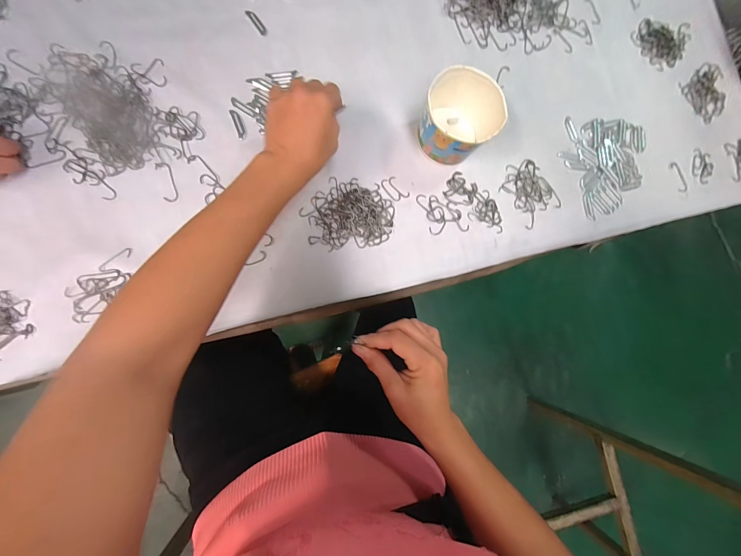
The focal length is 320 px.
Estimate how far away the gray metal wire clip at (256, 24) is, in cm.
41.4
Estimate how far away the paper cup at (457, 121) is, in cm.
38.8
